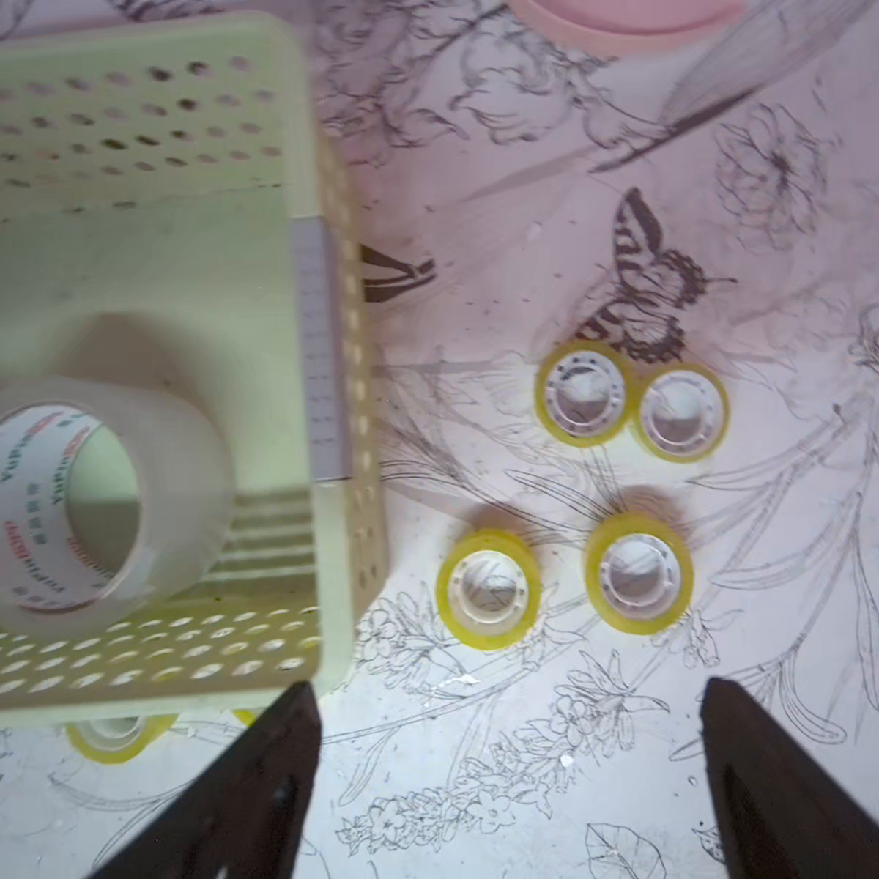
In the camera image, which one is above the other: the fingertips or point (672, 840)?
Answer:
In the camera image, the fingertips are above point (672, 840).
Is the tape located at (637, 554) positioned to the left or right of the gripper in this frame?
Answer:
It's right for the tape located at (637, 554).
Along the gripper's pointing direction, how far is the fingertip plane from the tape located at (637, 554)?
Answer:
That'd be 12.6 centimetres.
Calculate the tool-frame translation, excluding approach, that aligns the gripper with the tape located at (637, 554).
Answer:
Go 5.8 centimetres to the right and 6.7 centimetres down.
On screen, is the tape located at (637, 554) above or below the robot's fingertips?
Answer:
In the image, the tape located at (637, 554) is above the robot's fingertips.
